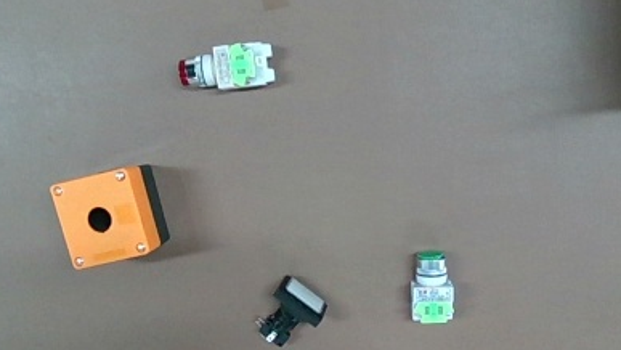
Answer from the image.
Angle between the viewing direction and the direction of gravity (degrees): 6°
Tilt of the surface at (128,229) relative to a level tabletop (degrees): 2°
